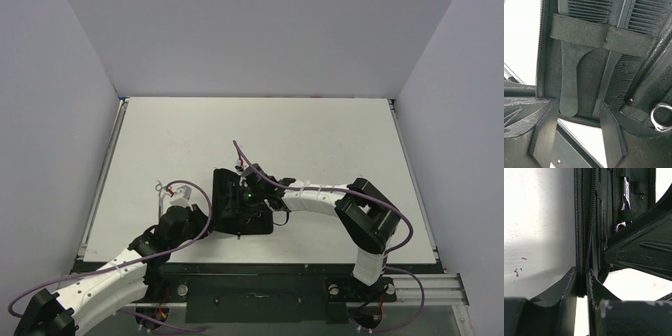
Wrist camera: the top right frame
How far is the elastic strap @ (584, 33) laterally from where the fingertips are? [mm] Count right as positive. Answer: +6
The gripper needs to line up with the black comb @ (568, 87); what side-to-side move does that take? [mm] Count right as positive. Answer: -10
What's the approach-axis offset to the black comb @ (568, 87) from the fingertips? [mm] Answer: 16
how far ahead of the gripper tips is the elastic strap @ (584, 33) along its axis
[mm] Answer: 28
